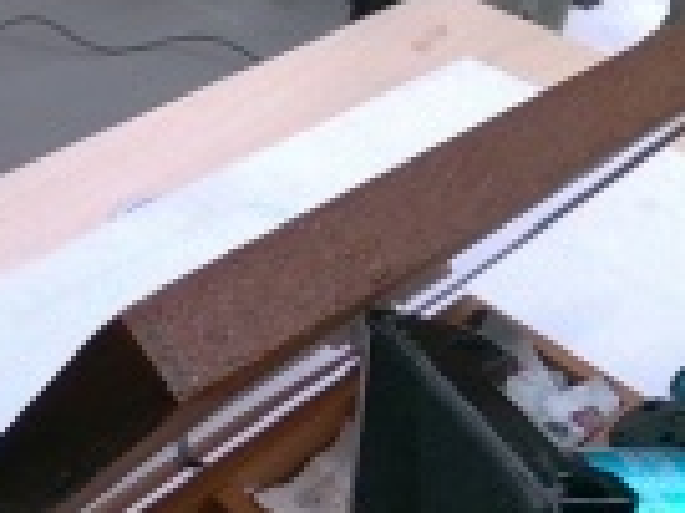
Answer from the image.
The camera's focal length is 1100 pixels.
Looking through the camera, pixel (215,119) is about 2.0 ft away.
Looking through the camera, pixel (175,17) is about 7.2 ft away.
Looking through the camera, pixel (601,7) is about 7.8 ft away.
Looking through the camera, pixel (98,83) is about 6.3 ft away.
Looking through the camera, pixel (322,27) is about 7.4 ft away.
Looking through the camera, pixel (682,403) is about 1.0 ft away.
The scene depth at pixel (169,347) is 0.3 ft.
